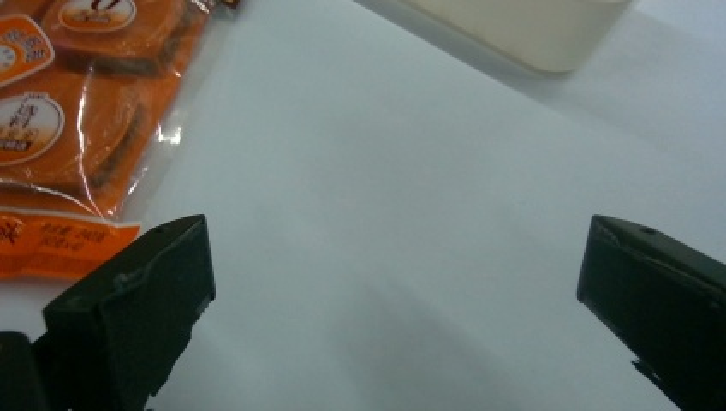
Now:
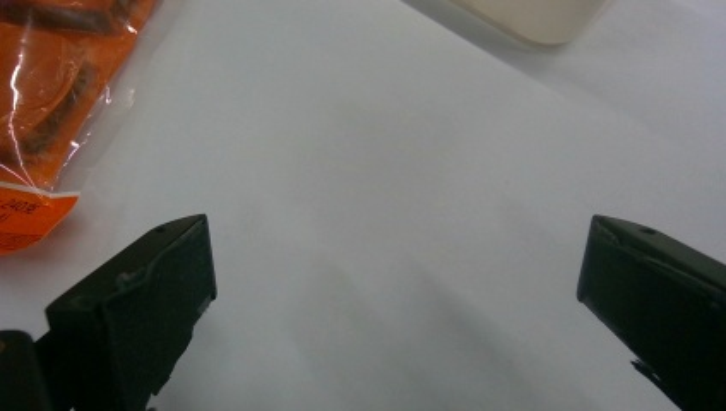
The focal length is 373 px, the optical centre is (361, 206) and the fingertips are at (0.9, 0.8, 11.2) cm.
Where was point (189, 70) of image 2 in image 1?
[227, 107]
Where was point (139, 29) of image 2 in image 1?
[182, 72]
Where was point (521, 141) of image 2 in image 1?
[531, 161]
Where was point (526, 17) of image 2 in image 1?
[534, 49]
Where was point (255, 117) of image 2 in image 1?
[288, 148]
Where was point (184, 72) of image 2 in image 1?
[223, 110]
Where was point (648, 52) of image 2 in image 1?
[650, 76]
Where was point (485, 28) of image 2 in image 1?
[496, 58]
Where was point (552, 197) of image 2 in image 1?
[558, 209]
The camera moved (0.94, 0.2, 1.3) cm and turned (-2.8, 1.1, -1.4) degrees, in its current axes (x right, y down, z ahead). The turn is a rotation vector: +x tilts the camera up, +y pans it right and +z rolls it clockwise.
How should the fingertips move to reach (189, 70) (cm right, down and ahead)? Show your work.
Match in image 1: (227, 107)
Lens distortion: small
Without the rotation = (227, 107) rotated by (2.8, -1.1, 1.4) degrees = (220, 83)
Disparity in x = 220 − 189 = 31 px
Pixels from centre = 220 − 361 = -141 px
Depth = (focal length × move right − pixels from centre × move ahead) / disparity = (373 × 0.94 − (-141) × 1.3) / 31 = (350.62 − (-183.3)) / 31 = 533.92 / 31 = 17.2 cm
Right of the camera = (x − centre x) × depth / focal length = (189 − 361) × 17.2 / 373 = -7.9 cm
Down from the camera = (y − centre y) × depth / focal length = (70 − 206) × 17.2 / 373 = -6.3 cm
From the fingertips = (right, down, depth) − fingertips = (-7.9, -6.3, 17.2) − (0.9, 0.8, 11.2) = (-8.8, -7.1, 6.0) cm
Would closing now pinch that exact spot? no
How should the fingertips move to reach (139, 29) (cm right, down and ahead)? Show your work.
Match in image 1: (182, 72)
Lens distortion: small
Without the rotation = (182, 72) rotated by (2.8, -1.1, 1.4) degrees = (173, 45)
Disparity in x = 173 − 139 = 34 px
Pixels from centre = 173 − 361 = -188 px
Depth = (focal length × move right − pixels from centre × move ahead) / disparity = (373 × 0.94 − (-188) × 1.3) / 34 = (350.62 − (-244.4)) / 34 = 595.02 / 34 = 17.5 cm
Right of the camera = (x − centre x) × depth / focal length = (139 − 361) × 17.5 / 373 = -10.4 cm
Down from the camera = (y − centre y) × depth / focal length = (29 − 206) × 17.5 / 373 = -8.3 cm
From the fingertips = (right, down, depth) − fingertips = (-10.4, -8.3, 17.5) − (0.9, 0.8, 11.2) = (-11.3, -9.1, 6.3) cm
Would closing now pinch that exact spot? no
